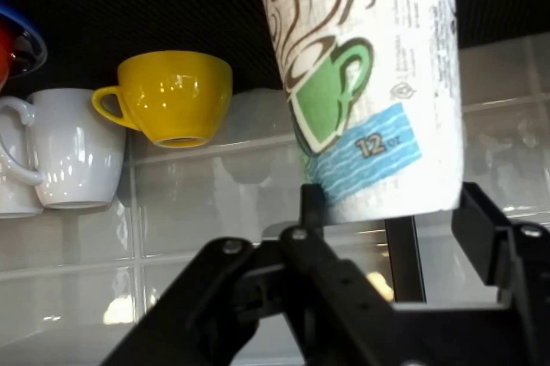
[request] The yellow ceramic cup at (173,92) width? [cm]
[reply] Roughly 8.8 centimetres
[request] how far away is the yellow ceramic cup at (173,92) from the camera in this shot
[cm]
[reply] Roughly 33.2 centimetres
